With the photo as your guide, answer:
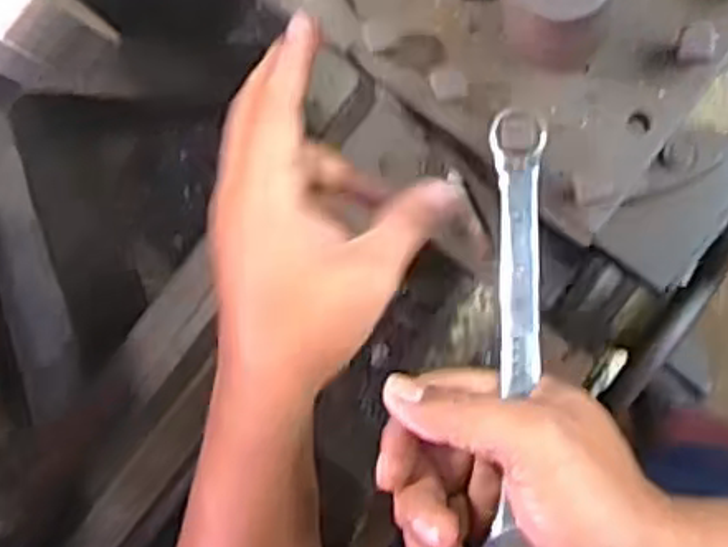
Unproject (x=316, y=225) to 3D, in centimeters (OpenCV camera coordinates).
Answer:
(-1.9, -2.1, 41.1)

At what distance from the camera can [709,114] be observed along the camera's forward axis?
0.56m

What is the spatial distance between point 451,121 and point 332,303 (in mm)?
95

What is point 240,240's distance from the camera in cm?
41.2

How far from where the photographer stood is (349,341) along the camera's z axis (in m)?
0.42

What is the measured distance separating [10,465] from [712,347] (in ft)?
3.63

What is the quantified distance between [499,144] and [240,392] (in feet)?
0.50

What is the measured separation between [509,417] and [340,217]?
0.15m

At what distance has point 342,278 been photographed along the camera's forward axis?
414 mm

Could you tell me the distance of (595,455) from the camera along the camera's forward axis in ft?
1.13

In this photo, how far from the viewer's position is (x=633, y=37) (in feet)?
1.33

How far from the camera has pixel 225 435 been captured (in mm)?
435

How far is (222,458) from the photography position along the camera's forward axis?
43.8cm

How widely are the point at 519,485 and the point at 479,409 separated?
0.096 ft

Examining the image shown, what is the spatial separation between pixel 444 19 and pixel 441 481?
200 millimetres

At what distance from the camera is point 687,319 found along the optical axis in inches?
26.76

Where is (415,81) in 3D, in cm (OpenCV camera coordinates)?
(2.4, -8.6, 42.7)

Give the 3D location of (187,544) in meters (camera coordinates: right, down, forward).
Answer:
(-0.081, 0.125, 0.478)
